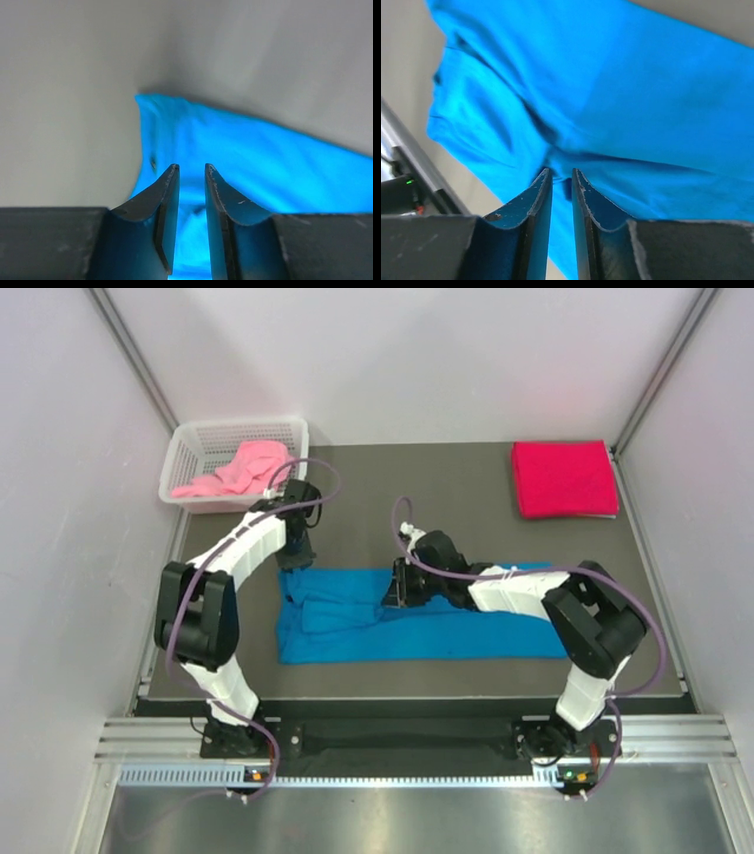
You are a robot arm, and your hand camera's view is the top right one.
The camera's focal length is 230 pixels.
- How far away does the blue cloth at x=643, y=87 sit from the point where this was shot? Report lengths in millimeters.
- 142 mm
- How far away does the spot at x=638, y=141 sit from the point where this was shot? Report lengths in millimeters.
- 149 mm
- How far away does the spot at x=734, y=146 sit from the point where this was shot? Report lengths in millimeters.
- 119 mm
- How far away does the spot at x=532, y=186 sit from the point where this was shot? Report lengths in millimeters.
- 109 mm
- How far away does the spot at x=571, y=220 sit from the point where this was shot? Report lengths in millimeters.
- 200 mm
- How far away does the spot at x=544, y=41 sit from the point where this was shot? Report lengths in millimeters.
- 179 mm
